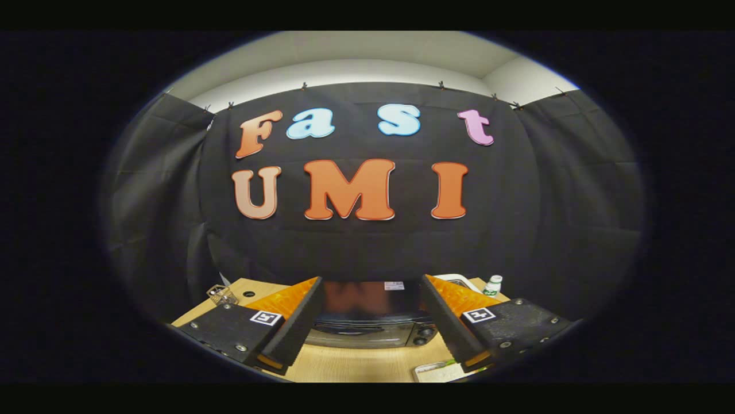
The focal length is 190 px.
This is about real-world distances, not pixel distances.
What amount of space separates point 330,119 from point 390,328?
848 millimetres

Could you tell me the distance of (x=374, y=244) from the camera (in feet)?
2.48

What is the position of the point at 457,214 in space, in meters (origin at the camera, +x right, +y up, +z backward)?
(0.357, 0.002, -0.737)

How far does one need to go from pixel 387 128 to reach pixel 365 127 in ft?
0.30

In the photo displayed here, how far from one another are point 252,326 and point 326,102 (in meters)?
0.90

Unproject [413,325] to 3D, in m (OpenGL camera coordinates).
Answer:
(0.088, -0.275, -0.333)

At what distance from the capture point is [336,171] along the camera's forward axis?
71.2 centimetres

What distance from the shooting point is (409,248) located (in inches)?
29.72

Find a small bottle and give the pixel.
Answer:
(492, 285)

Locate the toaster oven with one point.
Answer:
[370,328]

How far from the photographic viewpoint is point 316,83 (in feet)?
2.30

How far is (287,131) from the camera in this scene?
691 millimetres

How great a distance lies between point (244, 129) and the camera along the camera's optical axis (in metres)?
0.68

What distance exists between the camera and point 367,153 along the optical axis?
2.303 ft

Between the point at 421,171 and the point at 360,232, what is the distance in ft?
1.21

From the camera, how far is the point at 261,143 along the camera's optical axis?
70.6 cm

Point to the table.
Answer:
(367, 365)
